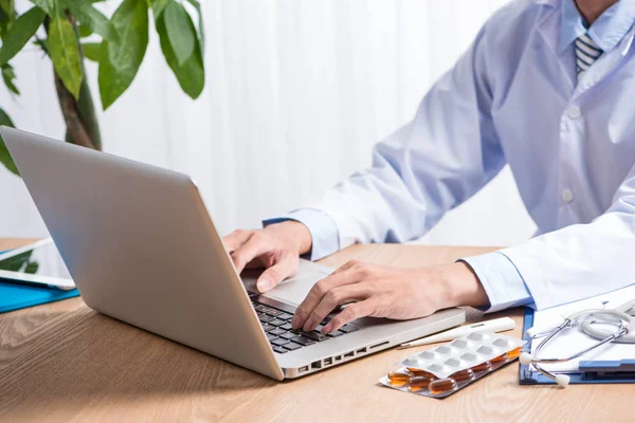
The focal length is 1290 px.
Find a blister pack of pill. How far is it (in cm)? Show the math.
Position in the image: (453, 364)
Edge pixels: (382, 384), (524, 342)
Apparent span = sqrt((524 - 382)^2 + (384 - 342)^2) = 148 px
Real span: about 10.5 cm
Distance = focal length * real span / apparent span = 1290 * 10.5 / 148 = 91.5 cm
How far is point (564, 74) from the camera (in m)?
1.33
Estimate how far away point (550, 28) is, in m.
1.34
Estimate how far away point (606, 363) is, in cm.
90.2
